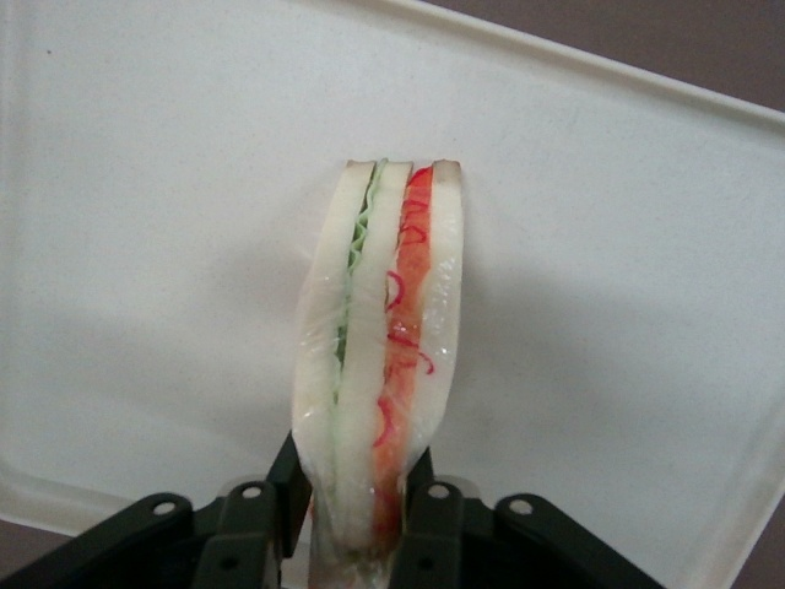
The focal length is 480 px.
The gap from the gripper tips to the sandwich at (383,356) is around 4.8 centimeters.
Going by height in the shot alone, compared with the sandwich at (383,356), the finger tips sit lower.
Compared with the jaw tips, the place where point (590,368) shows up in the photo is higher.
